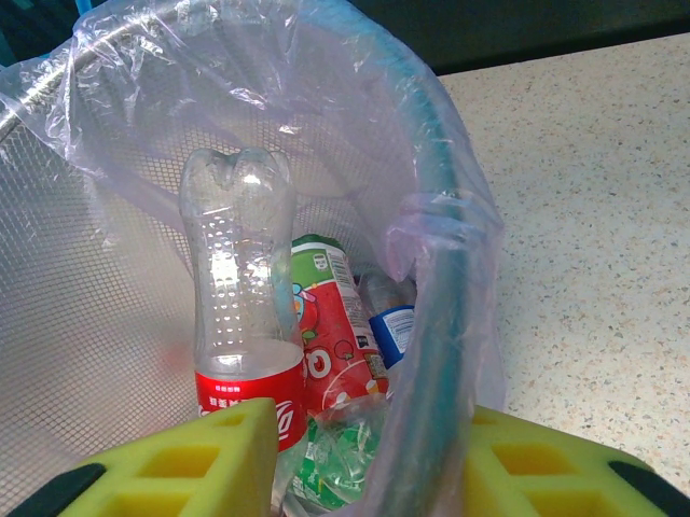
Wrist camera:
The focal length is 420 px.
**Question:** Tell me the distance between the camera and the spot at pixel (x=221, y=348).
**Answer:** 192 mm

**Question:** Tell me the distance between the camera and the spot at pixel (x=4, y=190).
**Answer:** 214 mm

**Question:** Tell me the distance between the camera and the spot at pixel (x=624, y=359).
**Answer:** 295 mm

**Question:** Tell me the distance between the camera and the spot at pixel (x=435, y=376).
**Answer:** 72 mm

